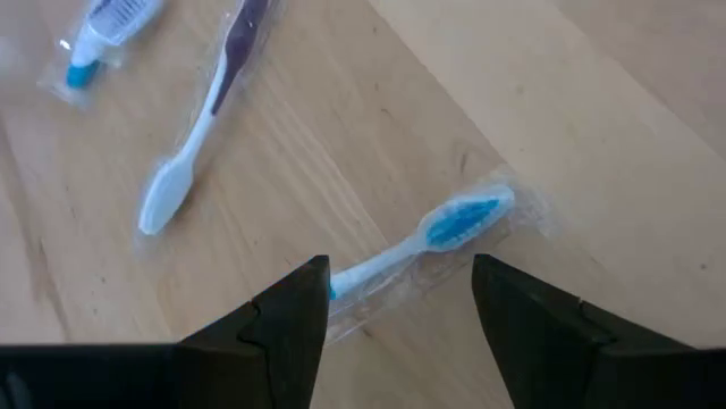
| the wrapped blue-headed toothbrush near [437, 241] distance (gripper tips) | 2.0 centimeters |
